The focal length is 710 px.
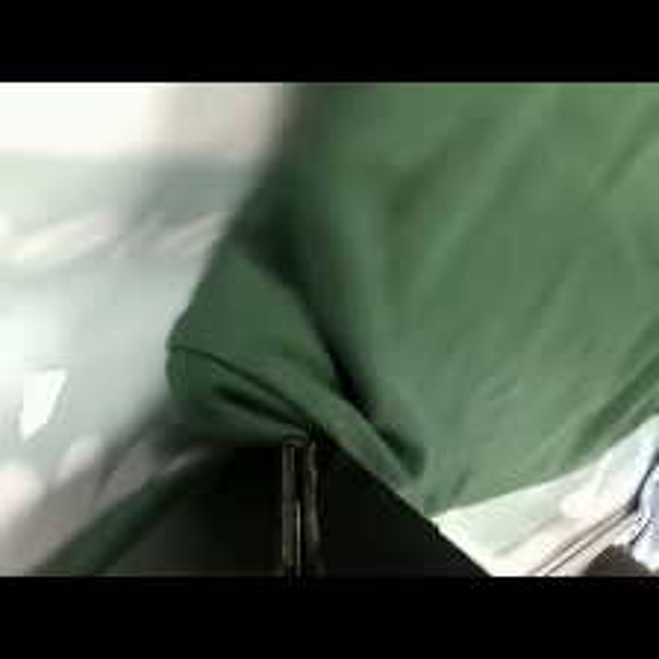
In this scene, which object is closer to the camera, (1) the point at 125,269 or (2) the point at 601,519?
(1) the point at 125,269

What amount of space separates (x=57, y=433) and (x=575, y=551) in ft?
1.85

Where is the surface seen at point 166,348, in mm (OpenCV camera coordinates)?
(-38, 2, 188)

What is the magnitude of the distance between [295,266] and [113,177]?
0.210 ft

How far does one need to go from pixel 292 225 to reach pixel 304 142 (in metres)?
0.02

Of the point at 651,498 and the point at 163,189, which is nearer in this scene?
the point at 163,189

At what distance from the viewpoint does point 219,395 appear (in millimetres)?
199

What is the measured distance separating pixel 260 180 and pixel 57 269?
0.06 meters

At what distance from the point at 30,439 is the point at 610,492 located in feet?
1.84

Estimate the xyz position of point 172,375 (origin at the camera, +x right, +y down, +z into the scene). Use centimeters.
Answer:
(-3.7, 0.9, 19.4)

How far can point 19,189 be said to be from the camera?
0.462ft

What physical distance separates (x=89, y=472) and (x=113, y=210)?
0.07m

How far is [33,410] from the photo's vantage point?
0.557ft

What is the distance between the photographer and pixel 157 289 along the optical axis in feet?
0.58

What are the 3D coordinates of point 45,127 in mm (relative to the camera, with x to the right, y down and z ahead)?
(-51, -42, 138)

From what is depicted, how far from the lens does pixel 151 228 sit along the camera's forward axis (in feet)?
0.55

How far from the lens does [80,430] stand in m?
0.18

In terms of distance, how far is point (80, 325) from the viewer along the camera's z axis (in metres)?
0.17

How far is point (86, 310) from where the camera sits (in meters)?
0.17

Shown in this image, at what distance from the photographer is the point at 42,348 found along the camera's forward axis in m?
0.16
